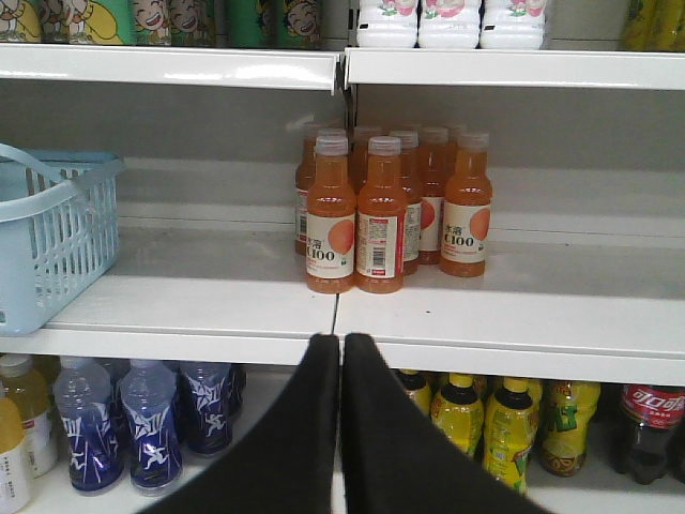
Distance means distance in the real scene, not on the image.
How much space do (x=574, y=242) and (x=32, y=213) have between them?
765 millimetres

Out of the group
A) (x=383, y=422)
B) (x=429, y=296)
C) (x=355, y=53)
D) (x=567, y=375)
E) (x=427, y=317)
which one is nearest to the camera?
(x=383, y=422)

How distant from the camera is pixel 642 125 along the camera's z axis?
2.653 ft

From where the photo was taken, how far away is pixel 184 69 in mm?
479

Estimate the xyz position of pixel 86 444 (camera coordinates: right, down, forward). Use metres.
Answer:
(-0.337, 0.271, 0.714)

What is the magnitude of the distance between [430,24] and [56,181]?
0.426m

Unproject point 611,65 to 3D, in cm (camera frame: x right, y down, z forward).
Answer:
(23.2, -15.0, 45.3)

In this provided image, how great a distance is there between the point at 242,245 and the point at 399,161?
1.016 ft

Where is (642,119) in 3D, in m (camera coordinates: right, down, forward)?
(0.460, -0.186, 0.806)

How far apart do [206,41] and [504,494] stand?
29.24 inches

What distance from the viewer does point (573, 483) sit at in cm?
76.7

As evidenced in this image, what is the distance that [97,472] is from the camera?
0.730 meters

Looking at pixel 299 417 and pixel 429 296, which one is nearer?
pixel 299 417

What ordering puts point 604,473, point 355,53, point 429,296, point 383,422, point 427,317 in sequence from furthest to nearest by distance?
point 604,473 → point 429,296 → point 427,317 → point 355,53 → point 383,422

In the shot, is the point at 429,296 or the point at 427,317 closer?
the point at 427,317

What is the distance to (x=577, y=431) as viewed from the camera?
2.457 ft

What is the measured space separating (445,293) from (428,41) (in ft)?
1.017

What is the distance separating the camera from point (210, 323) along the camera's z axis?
0.602 m

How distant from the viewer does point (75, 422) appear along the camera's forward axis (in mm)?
702

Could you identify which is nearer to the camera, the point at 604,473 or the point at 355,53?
the point at 355,53

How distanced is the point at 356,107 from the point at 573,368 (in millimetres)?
494

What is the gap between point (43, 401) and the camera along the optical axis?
2.435 feet

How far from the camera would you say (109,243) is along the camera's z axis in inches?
28.36
